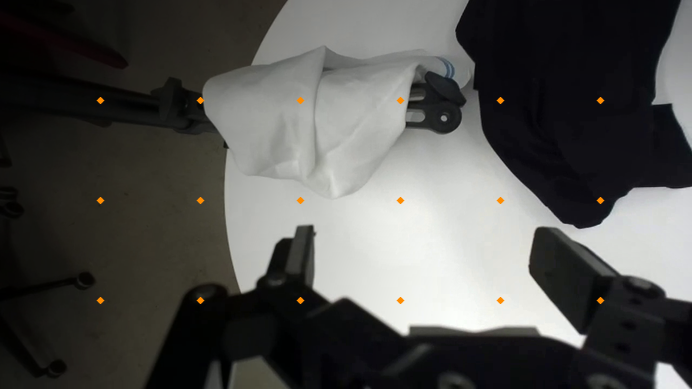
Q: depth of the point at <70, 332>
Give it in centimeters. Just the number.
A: 159.9
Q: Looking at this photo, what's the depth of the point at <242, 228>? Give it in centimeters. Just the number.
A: 63.9
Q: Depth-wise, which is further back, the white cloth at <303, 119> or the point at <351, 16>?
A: point at <351, 16>
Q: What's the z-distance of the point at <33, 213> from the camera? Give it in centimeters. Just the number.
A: 157.4
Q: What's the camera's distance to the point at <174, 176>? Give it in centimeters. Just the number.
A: 144.8
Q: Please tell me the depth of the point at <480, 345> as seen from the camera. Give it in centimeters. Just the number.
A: 9.3
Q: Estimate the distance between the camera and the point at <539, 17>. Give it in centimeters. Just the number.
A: 45.7
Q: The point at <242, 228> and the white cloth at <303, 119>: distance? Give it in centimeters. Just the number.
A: 37.0
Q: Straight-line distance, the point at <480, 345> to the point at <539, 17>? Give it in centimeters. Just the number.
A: 47.5
